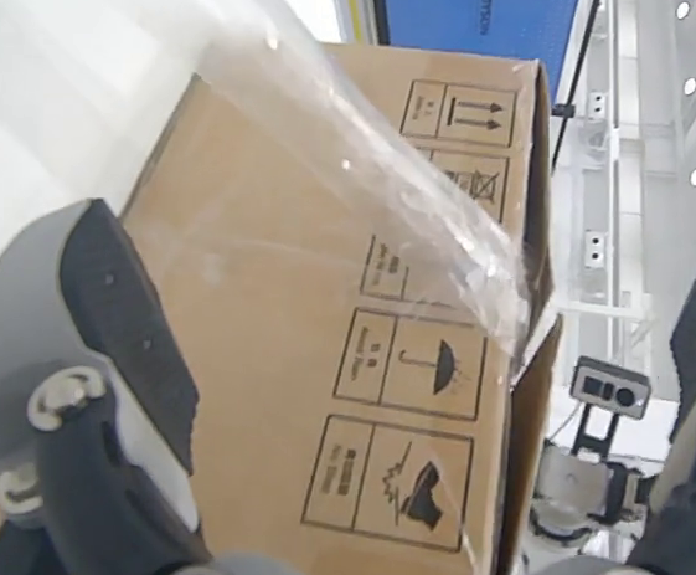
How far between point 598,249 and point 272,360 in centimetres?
664.0

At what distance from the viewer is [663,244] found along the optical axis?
246.64 inches

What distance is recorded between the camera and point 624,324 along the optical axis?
6259 mm

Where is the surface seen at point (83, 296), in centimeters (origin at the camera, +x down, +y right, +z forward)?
(0.1, -3.9, 9.3)

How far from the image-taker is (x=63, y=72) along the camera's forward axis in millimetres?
206

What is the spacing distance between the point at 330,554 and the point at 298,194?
0.13 metres

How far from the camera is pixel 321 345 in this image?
0.22 metres

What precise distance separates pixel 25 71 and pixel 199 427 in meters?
0.13

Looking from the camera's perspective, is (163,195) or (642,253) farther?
(642,253)

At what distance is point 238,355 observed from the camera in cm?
22.0

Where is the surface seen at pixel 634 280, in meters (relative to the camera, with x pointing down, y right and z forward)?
(-0.064, 3.151, 6.271)

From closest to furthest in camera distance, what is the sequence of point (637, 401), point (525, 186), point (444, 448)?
1. point (444, 448)
2. point (525, 186)
3. point (637, 401)

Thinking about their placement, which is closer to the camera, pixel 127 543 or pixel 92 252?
pixel 127 543

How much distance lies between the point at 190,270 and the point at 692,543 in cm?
20.2

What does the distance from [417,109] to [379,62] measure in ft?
0.12

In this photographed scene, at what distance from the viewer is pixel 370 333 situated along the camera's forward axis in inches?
8.53

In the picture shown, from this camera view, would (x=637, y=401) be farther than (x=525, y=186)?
Yes

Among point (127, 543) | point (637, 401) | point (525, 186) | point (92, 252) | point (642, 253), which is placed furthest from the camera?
point (642, 253)

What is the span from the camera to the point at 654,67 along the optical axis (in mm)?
6474

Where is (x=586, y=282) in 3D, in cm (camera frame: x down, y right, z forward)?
(-4.2, 258.3, 625.0)

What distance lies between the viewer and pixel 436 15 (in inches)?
104.27

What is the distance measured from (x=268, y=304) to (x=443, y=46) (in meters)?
2.90

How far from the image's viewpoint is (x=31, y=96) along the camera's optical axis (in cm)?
19.5
